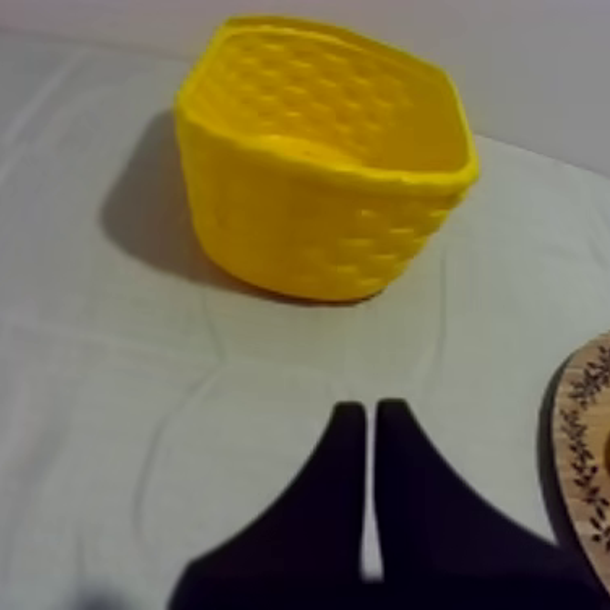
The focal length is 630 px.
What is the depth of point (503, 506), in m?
0.339
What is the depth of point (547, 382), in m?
0.431
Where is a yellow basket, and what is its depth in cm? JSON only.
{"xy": [325, 137], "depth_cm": 53.6}
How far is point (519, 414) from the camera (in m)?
0.400
